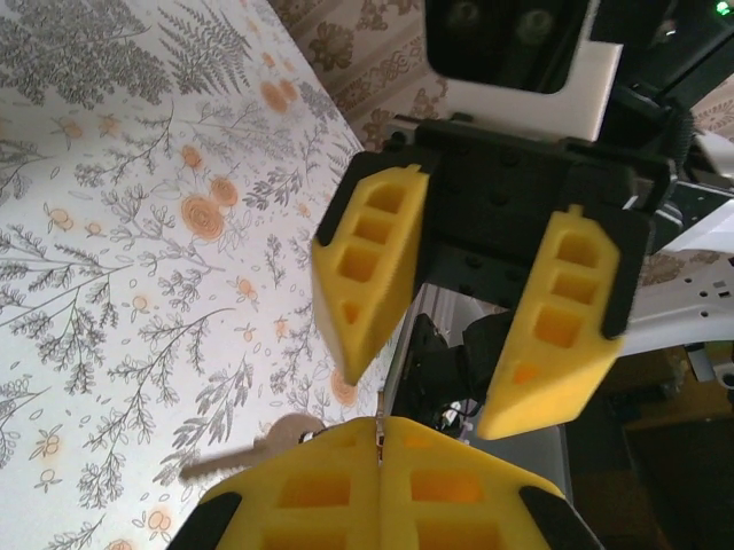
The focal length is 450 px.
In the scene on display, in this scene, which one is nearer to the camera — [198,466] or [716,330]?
[198,466]

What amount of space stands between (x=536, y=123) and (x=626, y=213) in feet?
0.157

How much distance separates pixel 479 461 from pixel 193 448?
0.266 meters

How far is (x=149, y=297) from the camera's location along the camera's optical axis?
0.298 m

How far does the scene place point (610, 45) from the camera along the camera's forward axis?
0.115m

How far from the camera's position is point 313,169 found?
0.527 meters

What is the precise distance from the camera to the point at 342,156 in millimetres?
597

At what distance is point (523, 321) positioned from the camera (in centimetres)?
11.1

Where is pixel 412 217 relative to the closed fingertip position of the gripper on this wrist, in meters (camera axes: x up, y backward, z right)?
(0.052, -0.038, 0.010)

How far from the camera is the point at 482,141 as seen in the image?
0.143 meters

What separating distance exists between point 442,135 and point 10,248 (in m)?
0.241

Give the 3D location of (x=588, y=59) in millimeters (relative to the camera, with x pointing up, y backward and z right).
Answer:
(59, -120, 59)

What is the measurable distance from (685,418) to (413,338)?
492.4 cm

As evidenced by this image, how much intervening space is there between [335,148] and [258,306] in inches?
11.45

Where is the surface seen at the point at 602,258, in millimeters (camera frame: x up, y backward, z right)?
(5, -117, 61)

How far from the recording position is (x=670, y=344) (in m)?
0.406

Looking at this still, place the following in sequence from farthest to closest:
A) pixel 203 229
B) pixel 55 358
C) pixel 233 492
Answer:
pixel 203 229
pixel 55 358
pixel 233 492

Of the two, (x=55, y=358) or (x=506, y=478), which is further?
(x=55, y=358)

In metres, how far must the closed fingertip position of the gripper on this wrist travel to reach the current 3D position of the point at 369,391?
0.381

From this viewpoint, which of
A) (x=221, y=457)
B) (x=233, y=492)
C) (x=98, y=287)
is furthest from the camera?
(x=221, y=457)

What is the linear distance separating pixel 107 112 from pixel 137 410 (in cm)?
21.3

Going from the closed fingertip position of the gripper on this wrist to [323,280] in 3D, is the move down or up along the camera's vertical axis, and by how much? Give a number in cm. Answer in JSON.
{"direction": "up", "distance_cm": 3.3}

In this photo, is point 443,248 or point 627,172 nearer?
point 627,172

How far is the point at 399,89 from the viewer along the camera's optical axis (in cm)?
65.7

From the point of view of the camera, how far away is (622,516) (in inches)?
105.82

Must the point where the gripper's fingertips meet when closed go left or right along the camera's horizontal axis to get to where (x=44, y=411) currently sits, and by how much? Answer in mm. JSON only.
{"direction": "left", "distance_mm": 170}

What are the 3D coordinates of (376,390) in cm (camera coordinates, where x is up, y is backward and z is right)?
(-12.1, -47.4, 0.6)
